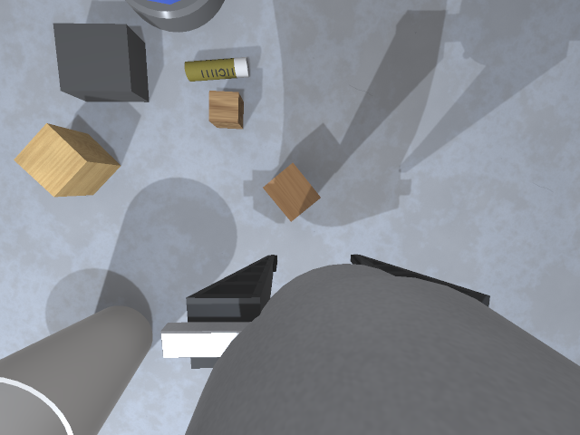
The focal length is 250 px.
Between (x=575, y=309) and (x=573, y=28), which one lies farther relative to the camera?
(x=575, y=309)

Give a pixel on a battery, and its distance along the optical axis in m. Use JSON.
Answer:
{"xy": [217, 69], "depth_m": 0.196}

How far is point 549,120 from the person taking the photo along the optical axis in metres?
0.217

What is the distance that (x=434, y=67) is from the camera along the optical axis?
8.29 inches

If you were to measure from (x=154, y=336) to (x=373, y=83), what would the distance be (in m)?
0.310

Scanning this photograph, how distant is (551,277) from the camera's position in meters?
0.236

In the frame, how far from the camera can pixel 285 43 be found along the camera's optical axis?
8.14 inches

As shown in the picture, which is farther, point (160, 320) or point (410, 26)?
point (160, 320)

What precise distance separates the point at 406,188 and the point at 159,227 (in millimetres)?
228

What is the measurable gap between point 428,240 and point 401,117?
11.5 cm

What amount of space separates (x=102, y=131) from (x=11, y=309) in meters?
0.193

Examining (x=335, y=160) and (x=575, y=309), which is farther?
(x=575, y=309)

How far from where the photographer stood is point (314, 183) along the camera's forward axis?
8.74 inches

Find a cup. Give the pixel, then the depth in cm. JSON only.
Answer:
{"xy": [72, 374], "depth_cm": 15.1}

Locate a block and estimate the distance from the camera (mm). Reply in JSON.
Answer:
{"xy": [292, 192], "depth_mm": 190}

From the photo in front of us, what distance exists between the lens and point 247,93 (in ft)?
0.694

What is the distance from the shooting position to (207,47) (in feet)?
0.678

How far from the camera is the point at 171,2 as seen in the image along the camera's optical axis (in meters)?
0.183

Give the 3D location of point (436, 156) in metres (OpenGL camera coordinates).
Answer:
(0.131, 0.055, -0.220)

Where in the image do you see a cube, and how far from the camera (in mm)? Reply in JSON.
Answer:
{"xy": [226, 110], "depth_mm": 191}

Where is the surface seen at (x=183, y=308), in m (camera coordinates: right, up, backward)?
(-0.102, -0.087, -0.236)
